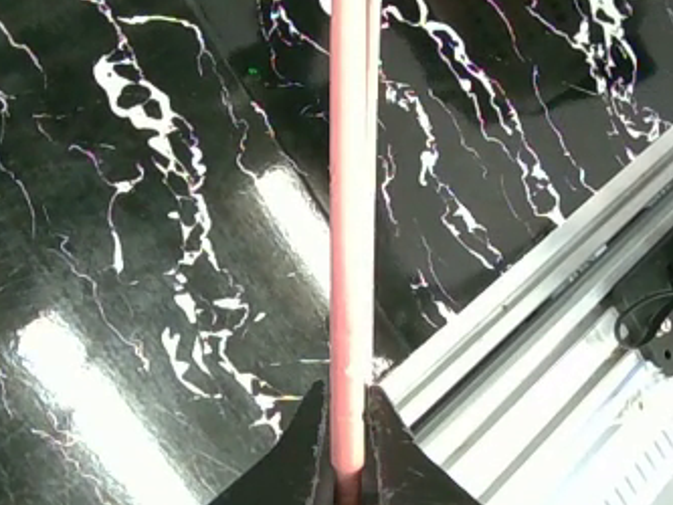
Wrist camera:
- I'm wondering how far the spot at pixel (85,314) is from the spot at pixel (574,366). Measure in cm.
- about 28.3 centimeters
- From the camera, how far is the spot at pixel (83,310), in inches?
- about 13.5 inches
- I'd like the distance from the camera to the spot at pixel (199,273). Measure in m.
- about 0.369 meters
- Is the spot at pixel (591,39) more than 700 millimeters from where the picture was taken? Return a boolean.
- false
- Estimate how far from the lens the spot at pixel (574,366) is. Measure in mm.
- about 465 millimeters
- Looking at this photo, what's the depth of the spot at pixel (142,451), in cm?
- about 34.3 centimeters
